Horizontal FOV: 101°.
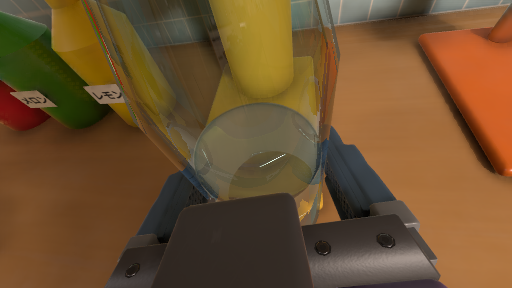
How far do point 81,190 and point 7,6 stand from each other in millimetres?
485

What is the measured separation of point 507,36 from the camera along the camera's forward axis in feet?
0.900

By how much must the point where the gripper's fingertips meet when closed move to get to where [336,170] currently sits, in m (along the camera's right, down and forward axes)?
(0.036, 0.007, -0.053)

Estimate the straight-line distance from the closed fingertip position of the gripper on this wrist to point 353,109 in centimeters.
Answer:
18.1

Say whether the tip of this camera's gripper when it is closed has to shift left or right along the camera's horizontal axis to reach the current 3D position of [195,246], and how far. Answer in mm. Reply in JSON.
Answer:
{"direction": "left", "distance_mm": 17}

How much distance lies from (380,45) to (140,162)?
411mm

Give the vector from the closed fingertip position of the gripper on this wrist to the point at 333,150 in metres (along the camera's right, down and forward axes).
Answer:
(0.040, -0.003, -0.039)

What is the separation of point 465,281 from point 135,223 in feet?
1.006

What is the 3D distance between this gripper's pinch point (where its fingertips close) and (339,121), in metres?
0.158

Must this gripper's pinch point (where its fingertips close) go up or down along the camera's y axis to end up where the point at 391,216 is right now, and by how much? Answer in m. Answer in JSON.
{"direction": "down", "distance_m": 0.017}

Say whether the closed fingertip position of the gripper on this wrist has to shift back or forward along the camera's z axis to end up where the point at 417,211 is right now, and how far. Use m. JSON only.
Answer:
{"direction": "forward", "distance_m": 0.039}

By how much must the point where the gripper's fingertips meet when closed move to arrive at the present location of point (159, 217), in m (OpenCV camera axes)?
(-0.049, 0.028, -0.058)

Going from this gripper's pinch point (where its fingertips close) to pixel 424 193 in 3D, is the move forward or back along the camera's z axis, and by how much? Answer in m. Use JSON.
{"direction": "forward", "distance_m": 0.046}

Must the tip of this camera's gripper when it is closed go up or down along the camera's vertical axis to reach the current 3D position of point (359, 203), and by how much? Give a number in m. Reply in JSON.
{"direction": "down", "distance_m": 0.018}

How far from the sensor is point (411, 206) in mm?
200

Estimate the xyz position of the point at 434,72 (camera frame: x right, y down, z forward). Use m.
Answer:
(0.246, -0.098, 0.292)

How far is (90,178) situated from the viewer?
289 millimetres

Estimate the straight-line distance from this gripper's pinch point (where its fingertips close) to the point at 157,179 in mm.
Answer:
174

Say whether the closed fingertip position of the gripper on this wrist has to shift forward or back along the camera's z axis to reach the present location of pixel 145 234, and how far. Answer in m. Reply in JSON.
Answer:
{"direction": "back", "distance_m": 0.065}

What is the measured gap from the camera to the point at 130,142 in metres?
0.317
